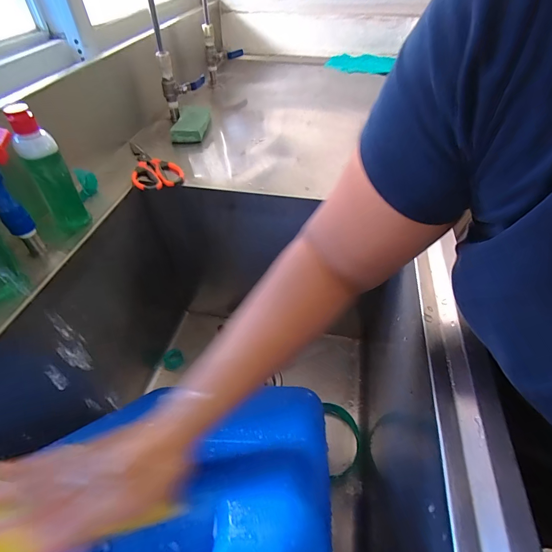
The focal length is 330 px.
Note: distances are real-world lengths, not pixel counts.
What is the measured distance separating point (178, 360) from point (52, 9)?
0.710 meters

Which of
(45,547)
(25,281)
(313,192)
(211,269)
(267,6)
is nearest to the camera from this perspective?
(45,547)

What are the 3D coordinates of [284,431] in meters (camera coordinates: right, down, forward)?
(0.009, 0.177, 0.374)

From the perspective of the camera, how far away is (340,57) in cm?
106.6

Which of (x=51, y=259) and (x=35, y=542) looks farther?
(x=51, y=259)

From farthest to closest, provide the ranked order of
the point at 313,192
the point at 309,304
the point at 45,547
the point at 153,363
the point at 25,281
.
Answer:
the point at 153,363, the point at 313,192, the point at 25,281, the point at 309,304, the point at 45,547

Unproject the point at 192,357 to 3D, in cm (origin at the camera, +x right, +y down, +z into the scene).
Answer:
(-19.7, 19.1, 77.5)

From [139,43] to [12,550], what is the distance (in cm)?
80.5

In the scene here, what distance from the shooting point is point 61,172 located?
441 millimetres

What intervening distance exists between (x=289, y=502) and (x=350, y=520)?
385mm

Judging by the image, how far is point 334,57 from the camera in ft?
3.495

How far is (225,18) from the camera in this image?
1.053 meters

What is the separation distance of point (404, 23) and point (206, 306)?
1.020 meters

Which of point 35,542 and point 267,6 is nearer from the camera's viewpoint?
point 35,542

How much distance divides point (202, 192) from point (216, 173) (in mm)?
47

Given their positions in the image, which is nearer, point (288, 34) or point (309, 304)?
point (309, 304)

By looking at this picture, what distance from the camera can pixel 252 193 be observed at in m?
0.559

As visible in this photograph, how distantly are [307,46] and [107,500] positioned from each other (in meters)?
1.255

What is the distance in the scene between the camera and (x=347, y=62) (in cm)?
105.1

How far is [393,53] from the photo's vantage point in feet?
3.392

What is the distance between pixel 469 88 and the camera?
0.172m

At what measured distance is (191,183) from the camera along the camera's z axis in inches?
22.82

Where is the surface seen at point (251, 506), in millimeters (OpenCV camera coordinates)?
(-18, 172, 246)
